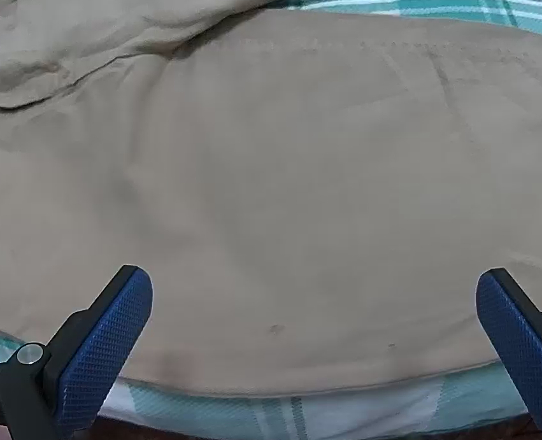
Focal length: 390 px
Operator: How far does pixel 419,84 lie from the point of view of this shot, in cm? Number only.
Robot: 22
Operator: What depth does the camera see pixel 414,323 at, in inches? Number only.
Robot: 7
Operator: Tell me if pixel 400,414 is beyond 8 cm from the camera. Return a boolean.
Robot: True
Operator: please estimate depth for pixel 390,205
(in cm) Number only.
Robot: 20
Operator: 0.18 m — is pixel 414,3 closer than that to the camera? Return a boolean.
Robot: False
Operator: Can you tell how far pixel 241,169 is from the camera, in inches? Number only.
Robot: 9
